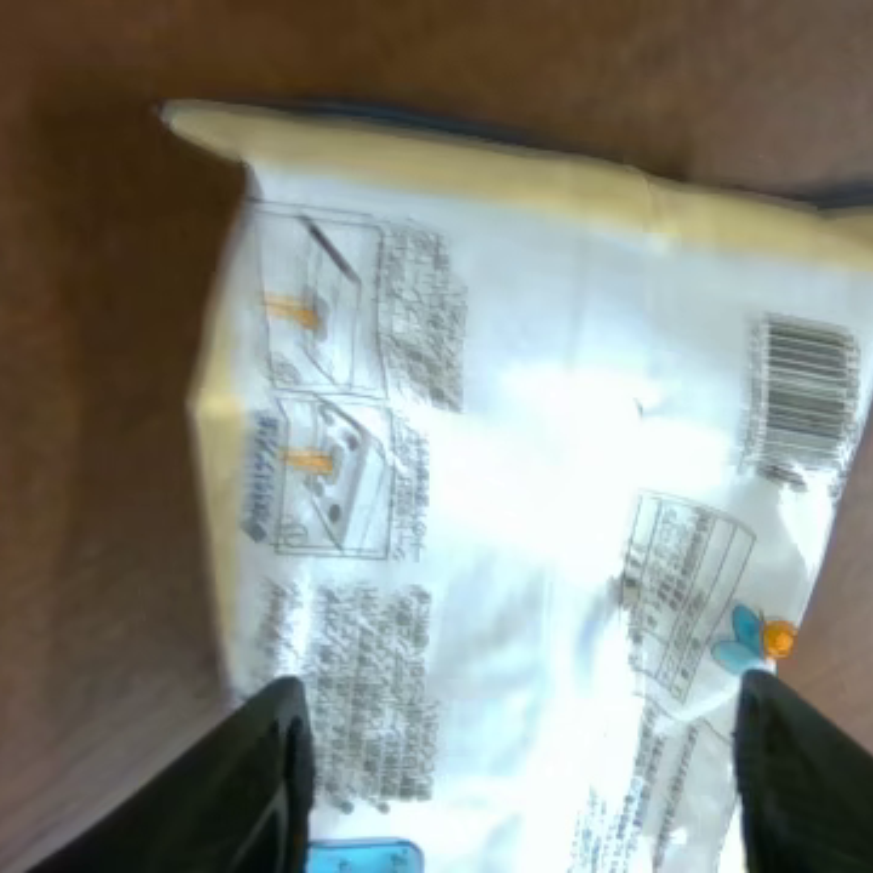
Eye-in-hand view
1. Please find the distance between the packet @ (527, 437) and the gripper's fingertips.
0.047 meters
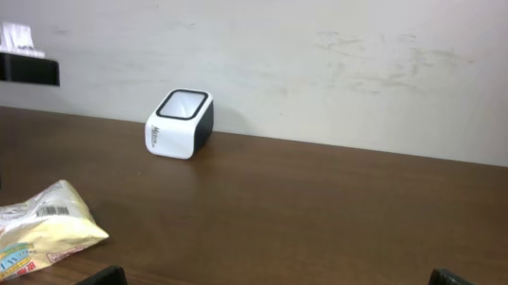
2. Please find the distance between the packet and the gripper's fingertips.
0.317 meters
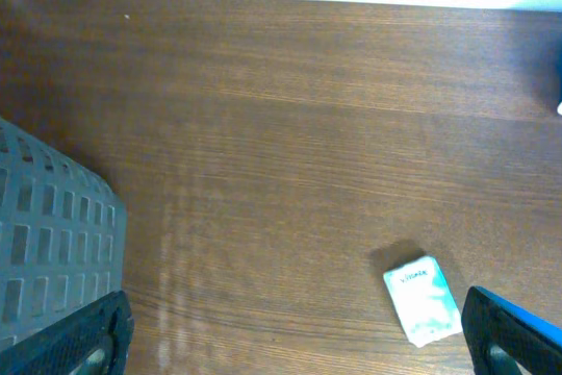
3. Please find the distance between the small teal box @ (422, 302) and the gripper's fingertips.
0.277 meters
